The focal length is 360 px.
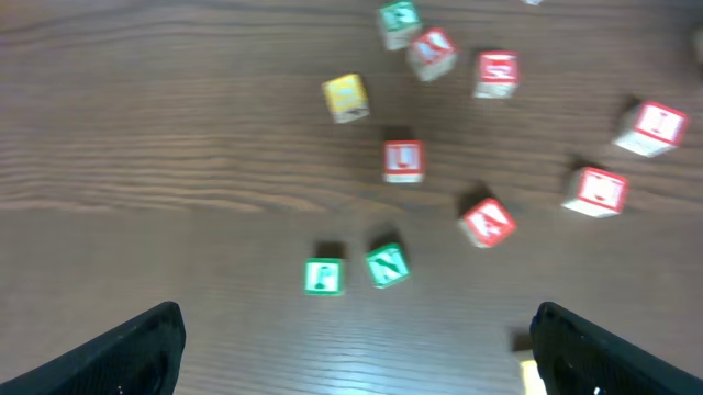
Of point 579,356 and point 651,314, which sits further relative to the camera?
point 651,314

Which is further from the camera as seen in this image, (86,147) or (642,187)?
(86,147)

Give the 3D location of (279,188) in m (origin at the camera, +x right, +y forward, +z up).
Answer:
(-0.072, 0.346, 0.010)

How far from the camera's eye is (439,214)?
0.324 metres

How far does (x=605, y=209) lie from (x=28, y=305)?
0.541m

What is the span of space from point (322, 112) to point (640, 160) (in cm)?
29.3

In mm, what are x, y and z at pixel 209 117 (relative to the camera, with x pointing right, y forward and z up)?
(-150, 369, 84)

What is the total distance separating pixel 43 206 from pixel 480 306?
1.477 feet

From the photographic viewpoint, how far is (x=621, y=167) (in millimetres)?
313

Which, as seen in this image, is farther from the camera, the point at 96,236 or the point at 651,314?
the point at 96,236

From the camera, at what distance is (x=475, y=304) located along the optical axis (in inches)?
12.09

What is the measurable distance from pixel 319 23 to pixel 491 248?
0.934ft

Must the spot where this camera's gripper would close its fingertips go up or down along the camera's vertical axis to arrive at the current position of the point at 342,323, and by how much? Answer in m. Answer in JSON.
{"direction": "down", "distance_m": 0.077}

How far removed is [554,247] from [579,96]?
0.144 m

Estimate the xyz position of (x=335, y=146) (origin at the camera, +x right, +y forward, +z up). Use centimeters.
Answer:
(-1.8, 34.7, 5.1)

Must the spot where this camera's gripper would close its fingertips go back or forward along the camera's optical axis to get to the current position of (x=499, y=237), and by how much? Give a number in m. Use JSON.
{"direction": "forward", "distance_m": 0.190}

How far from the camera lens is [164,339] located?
87mm

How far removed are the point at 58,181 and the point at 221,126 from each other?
18.7 cm

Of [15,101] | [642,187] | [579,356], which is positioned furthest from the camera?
[15,101]

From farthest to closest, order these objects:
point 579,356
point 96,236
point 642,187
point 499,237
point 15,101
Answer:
point 15,101 > point 96,236 > point 642,187 > point 499,237 > point 579,356

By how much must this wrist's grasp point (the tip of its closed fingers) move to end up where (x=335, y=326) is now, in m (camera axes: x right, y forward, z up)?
(-0.015, 0.222, -0.080)

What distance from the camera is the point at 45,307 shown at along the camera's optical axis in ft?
1.154

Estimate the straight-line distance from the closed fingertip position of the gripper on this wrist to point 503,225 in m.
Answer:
0.227

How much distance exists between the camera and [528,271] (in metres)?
0.307

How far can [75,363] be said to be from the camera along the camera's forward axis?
0.064m

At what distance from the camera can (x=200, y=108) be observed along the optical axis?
1.223ft

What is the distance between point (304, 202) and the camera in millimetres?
341
